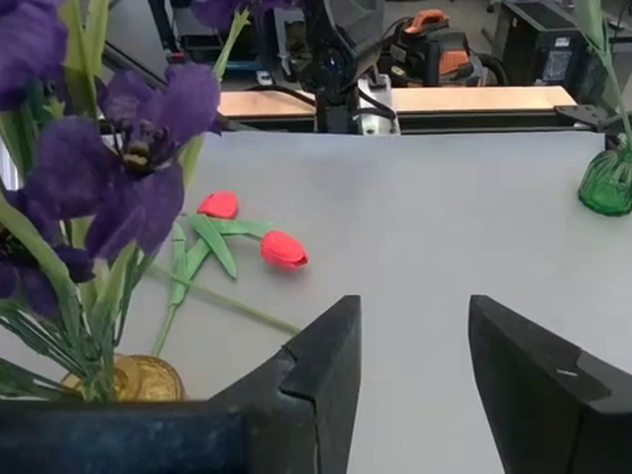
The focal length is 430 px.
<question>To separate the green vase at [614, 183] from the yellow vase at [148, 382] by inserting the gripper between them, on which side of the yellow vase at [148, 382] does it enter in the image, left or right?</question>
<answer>right</answer>
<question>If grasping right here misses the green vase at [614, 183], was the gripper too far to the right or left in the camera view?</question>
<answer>left</answer>
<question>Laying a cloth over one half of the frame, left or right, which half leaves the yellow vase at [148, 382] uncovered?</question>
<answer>right</answer>
